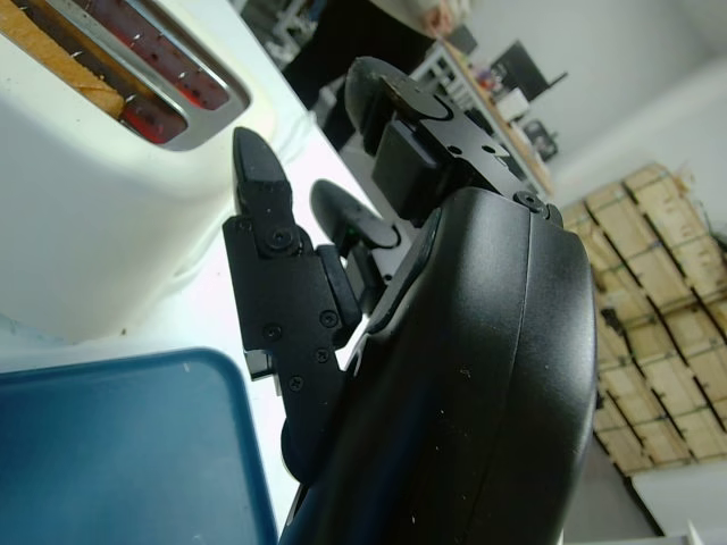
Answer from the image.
- the point at (43, 57) to the point at (457, 315) depth separation: 7 centimetres
- further back: the point at (328, 411) or the toaster at (91, 169): the toaster at (91, 169)
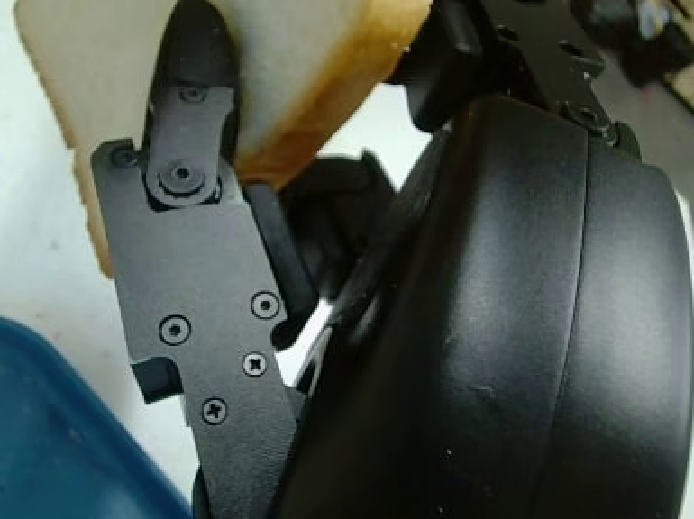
- the point at (606, 15) to the point at (44, 220) depth separation: 209 centimetres
- further back: the point at (318, 47) or the point at (646, 42): the point at (646, 42)
